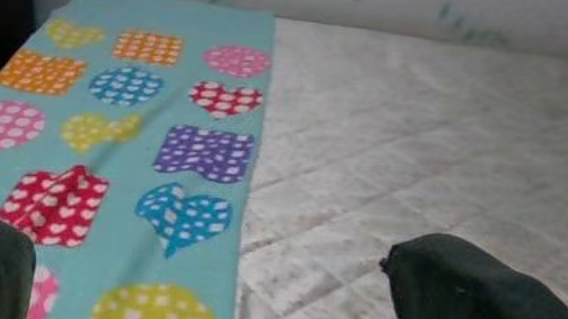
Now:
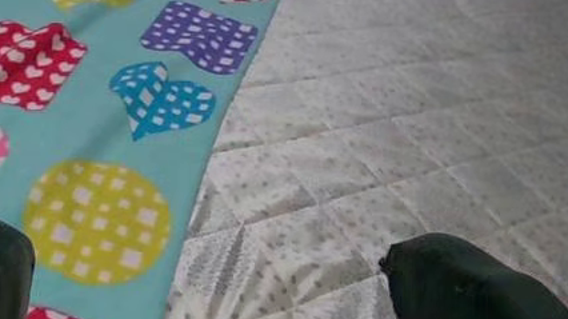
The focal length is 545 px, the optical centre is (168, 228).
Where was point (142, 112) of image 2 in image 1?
[169, 230]
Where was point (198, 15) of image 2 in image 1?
[198, 134]
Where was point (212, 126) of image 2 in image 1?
[234, 231]
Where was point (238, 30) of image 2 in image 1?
[236, 140]
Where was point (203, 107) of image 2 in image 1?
[222, 215]
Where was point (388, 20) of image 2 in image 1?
[366, 106]
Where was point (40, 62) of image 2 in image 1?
[71, 201]
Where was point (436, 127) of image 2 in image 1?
[435, 194]
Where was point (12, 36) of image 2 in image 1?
[41, 183]
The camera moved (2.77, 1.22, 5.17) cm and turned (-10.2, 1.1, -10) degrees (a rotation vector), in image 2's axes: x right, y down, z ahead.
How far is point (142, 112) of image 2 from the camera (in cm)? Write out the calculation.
Match in image 1: (169, 230)
Lens distortion: small
With the camera's turn undone = (169, 230) rotated by (10.2, -1.1, 10) degrees = (167, 132)
Shift in x = 167 − 142 = 25 px
Pixels from centre = 167 − 168 = -1 px
Depth = (focal length × move right − pixels from centre × move ahead) / shift = (545 × 2.77 − (-1) × 5.17) / 25 = (1509.65 − (-5.17)) / 25 = 1514.82 / 25 = 60.6 cm
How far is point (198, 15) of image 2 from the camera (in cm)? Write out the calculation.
Match in image 1: (198, 134)
Lens distortion: small
With the camera's turn undone = (198, 134) rotated by (10.2, -1.1, 10) degrees = (214, 37)
Shift in y = 37 − 15 = 22 px
Pixels from centre = 37 − 228 = -191 px
Depth = (focal length × move down − pixels from centre × move ahead) / shift = (545 × 1.22 − (-191) × 5.17) / 22 = (664.9 − (-987.47)) / 22 = 1652.37 / 22 = 75.1 cm
